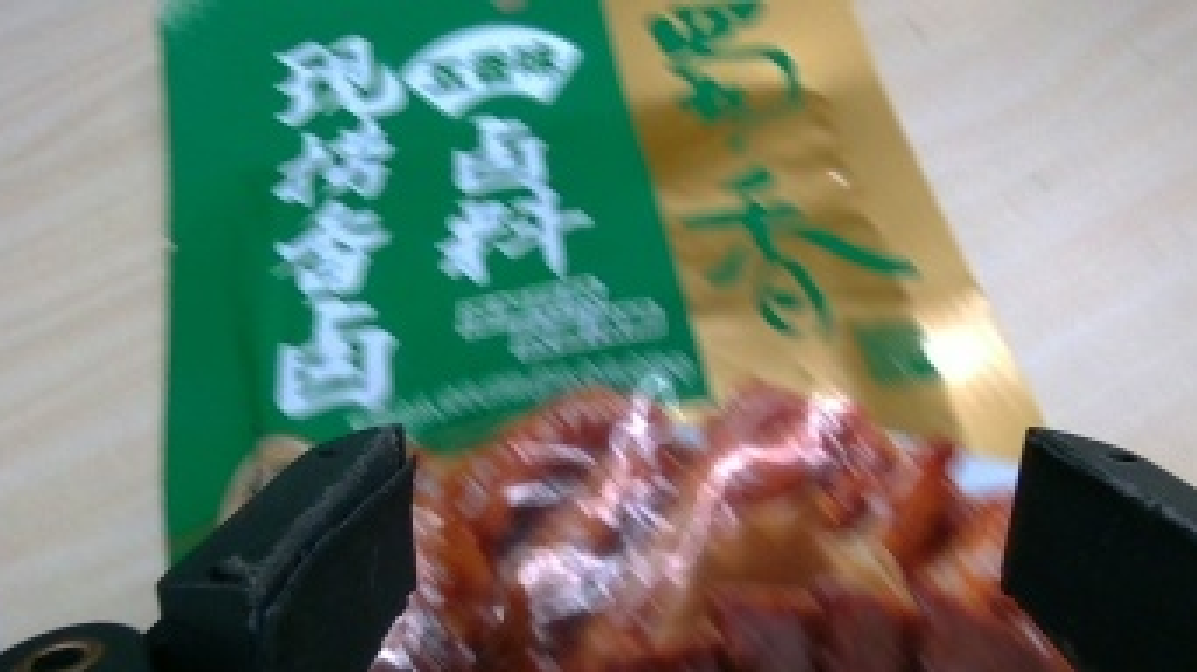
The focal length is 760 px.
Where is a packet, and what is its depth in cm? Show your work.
Pixel: (523, 201)
Opposite edges: (171, 278), (966, 272)
Span in pixels = √((966 − 171)² + (278 − 272)²) = 795 px
Actual span ≈ 16.8 cm
Distance = focal length × actual span ÷ span in pixels = 760 × 16.8 ÷ 795 = 16.1 cm
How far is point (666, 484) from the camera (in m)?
0.13
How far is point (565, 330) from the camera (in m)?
0.14
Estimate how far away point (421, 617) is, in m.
0.12
